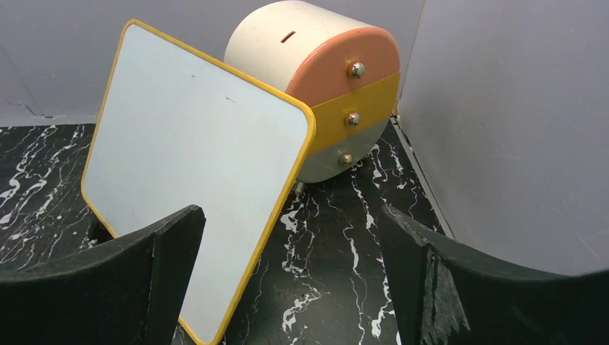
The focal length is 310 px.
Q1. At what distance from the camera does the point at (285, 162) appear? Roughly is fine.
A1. 11 in from the camera.

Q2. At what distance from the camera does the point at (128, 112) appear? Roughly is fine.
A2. 16 in from the camera.

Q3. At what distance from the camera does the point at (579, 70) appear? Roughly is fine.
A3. 11 in from the camera.

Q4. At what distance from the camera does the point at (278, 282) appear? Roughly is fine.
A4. 16 in from the camera.

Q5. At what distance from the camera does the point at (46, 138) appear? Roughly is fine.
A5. 24 in from the camera.

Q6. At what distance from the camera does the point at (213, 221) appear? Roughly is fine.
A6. 13 in from the camera.

